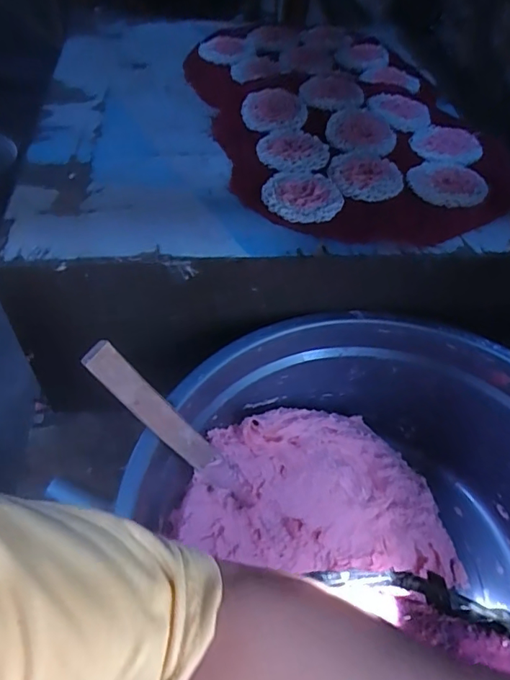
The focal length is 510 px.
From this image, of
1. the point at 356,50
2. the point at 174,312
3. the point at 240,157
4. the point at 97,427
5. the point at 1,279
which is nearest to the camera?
the point at 1,279

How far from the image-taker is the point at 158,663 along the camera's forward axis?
21.1cm

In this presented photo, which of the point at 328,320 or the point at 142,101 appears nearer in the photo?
the point at 328,320

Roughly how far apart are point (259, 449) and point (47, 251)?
269mm

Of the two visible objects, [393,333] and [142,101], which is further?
[142,101]

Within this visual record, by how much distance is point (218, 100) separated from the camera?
0.625 metres

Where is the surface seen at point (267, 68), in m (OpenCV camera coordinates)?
(0.017, -0.359, 0.674)

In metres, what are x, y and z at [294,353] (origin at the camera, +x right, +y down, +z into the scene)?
(0.039, 0.013, 0.510)

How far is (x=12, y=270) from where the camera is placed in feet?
1.431

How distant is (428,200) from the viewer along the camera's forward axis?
0.514m

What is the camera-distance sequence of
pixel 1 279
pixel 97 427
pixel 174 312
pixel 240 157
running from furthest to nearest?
pixel 97 427
pixel 240 157
pixel 174 312
pixel 1 279

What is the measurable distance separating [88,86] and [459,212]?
0.478 m

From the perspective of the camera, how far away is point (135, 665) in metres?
0.201

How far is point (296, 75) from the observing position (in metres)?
0.663

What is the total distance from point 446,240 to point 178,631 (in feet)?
1.320

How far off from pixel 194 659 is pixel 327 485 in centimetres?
26.1

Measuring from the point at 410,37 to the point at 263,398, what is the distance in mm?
943

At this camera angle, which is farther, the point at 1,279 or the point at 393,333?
the point at 393,333

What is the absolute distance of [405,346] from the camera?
0.512 m

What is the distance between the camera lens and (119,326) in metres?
0.508

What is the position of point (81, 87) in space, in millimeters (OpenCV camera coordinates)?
(-223, -324, 653)

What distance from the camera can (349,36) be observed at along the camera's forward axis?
0.760m

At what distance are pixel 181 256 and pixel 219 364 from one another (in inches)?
4.02
